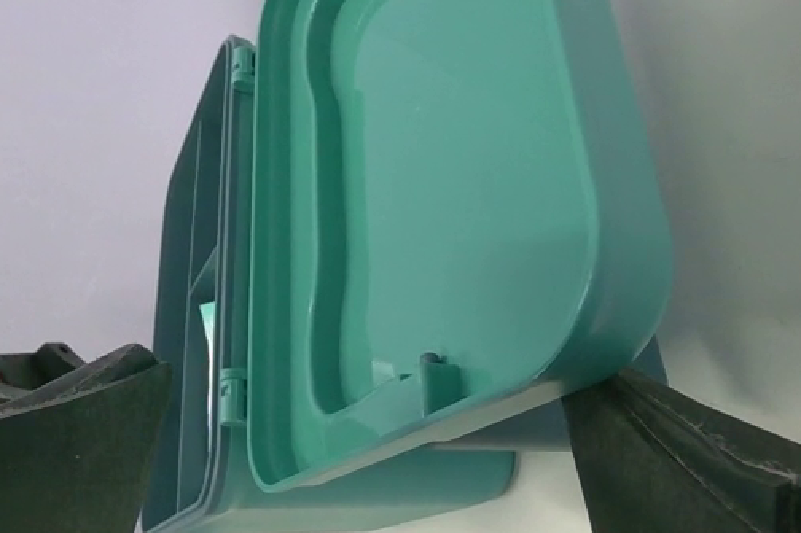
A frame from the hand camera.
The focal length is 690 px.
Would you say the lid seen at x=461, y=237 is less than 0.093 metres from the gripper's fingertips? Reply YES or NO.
YES
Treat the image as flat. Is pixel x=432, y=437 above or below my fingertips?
below
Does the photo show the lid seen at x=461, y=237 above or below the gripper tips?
above
